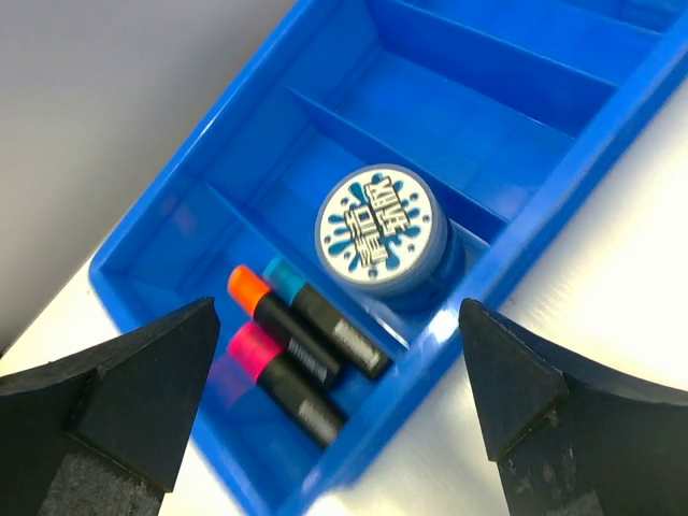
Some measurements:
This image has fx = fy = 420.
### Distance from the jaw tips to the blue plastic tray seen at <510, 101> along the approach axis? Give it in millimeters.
165 mm

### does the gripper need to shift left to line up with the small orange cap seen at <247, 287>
Yes

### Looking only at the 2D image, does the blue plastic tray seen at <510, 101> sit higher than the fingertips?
Yes

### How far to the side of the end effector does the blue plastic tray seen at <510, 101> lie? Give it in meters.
Right: 0.104 m

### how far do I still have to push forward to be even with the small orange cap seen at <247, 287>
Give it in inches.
3.3 in

